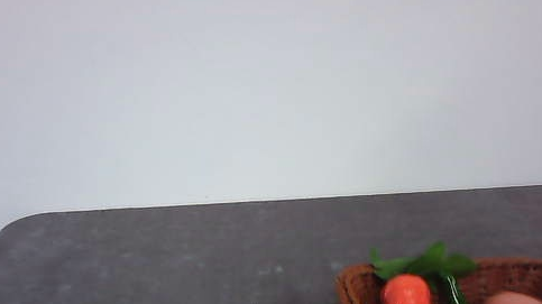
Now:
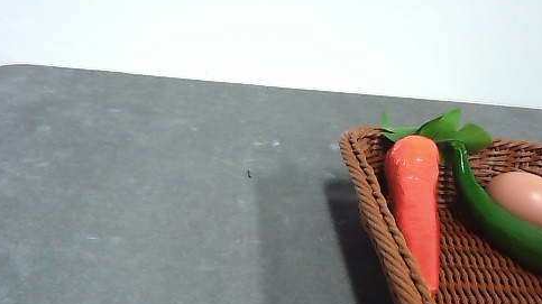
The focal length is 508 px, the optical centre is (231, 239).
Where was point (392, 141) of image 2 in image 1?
[383, 281]
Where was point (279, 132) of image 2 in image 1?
[281, 256]
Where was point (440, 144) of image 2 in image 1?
[429, 274]
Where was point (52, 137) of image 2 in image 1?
[72, 297]
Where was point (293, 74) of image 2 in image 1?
[287, 188]
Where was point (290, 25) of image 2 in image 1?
[277, 147]
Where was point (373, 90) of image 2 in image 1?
[365, 191]
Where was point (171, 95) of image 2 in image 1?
[177, 228]
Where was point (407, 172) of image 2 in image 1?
out of view
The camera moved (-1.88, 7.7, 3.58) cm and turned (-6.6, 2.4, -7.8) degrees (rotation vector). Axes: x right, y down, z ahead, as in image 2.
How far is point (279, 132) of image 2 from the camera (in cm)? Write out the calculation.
In image 1: (281, 256)
Lens distortion: small
With the camera's turn undone = (281, 256) rotated by (6.6, -2.4, 7.8) degrees = (261, 203)
Shift in y = 203 − 132 = 71 px
Pixels from centre = 203 − 239 = -36 px
Depth = (focal length × move down − pixels from centre × move ahead) ÷ shift = (508 × 7.7 − (-36) × 3.58) ÷ 71 = (3911.6 − (-128.88)) ÷ 71 = 4040.48 ÷ 71 = 56.9 cm
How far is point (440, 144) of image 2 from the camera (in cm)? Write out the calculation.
In image 1: (429, 274)
Lens distortion: small
With the camera's turn undone = (429, 274) rotated by (6.6, -2.4, 7.8) degrees = (402, 240)
Shift in y = 240 − 144 = 96 px
Pixels from centre = 240 − 239 = 1 px
Depth = (focal length × move down − pixels from centre × move ahead) ÷ shift = (508 × 7.7 − 1 × 3.58) ÷ 96 = (3911.6 − 3.58) ÷ 96 = 3908.02 ÷ 96 = 40.7 cm
